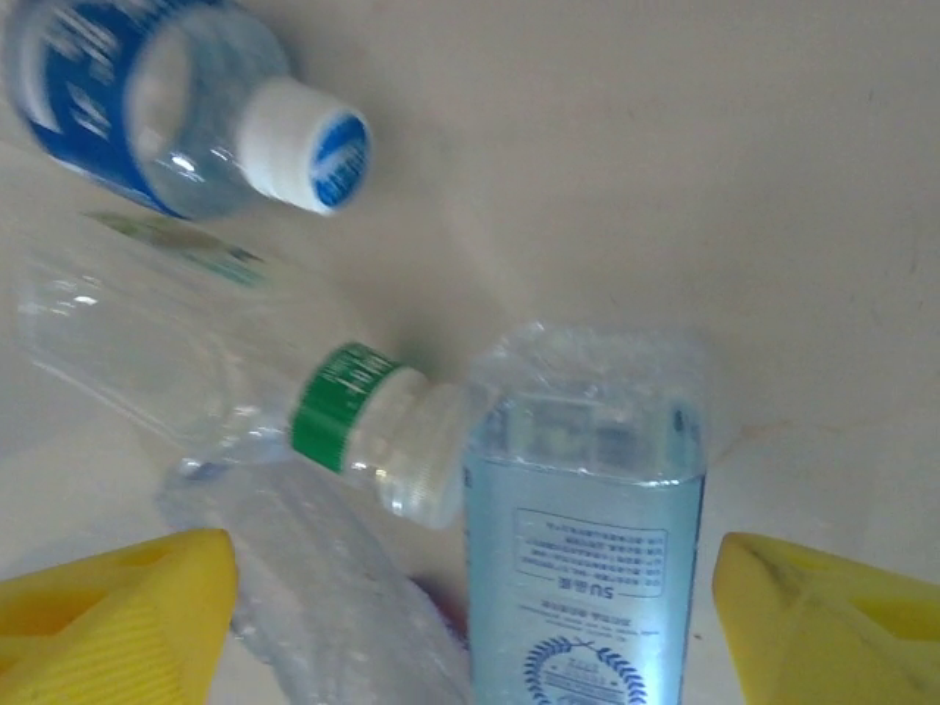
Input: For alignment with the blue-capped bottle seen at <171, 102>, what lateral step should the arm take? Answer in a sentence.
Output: The sideways correction needed to align the end effector with the blue-capped bottle seen at <171, 102> is 0.077 m to the left.
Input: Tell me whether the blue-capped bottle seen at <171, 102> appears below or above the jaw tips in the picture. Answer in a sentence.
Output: The blue-capped bottle seen at <171, 102> appears above the jaw tips in the picture.
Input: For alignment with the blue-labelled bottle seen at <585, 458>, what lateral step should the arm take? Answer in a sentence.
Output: The sideways correction needed to align the end effector with the blue-labelled bottle seen at <585, 458> is 0.023 m to the right.
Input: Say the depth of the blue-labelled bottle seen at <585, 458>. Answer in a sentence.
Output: The estimated depth of the blue-labelled bottle seen at <585, 458> from the camera is 0.122 m.
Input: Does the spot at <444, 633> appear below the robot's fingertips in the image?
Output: Yes.
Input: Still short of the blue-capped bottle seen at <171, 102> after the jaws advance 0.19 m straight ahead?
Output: no
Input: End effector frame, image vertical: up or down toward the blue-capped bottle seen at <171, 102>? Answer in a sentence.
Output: Per the wrist feed, pointing the jaws at the blue-capped bottle seen at <171, 102> needs a move up.
